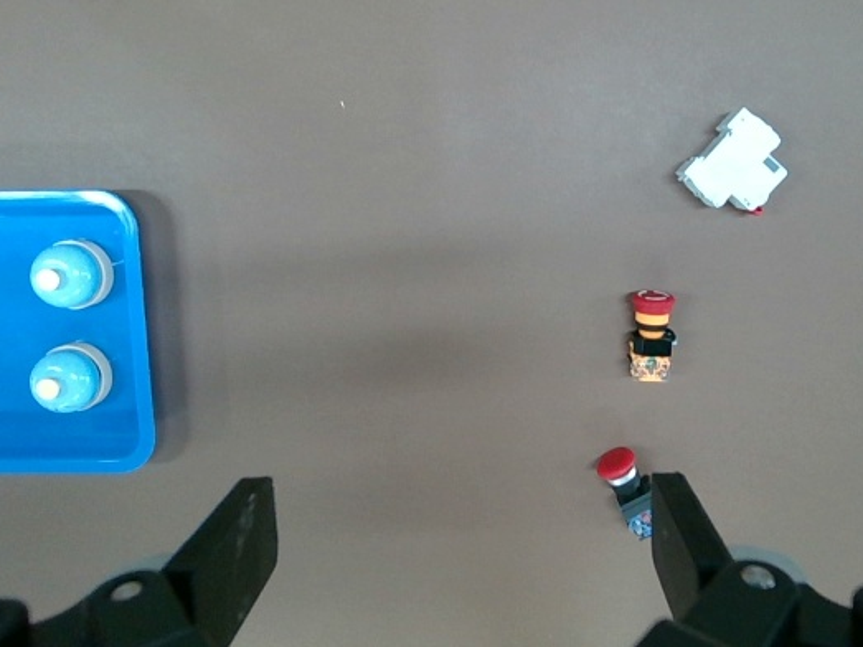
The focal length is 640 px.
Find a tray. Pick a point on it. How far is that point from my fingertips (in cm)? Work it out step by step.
Where the fingertips would meet: pixel (463, 486), depth ≈ 16.4 cm
Tray: pixel (18, 439), depth ≈ 61.7 cm
Ahead = object depth − fingertip depth = 61.7 − 16.4 = 45.3 cm
Right of the fingertips ≈ -46.4 cm
Down from the fingertips ≈ 12.2 cm
Total distance = √(ahead² + right² + down²) = √(45.3² + (-46.4)² + 12.2²) = 66.0 cm
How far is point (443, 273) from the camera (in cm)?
58.8
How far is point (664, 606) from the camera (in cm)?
62.2
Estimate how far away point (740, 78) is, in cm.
55.8
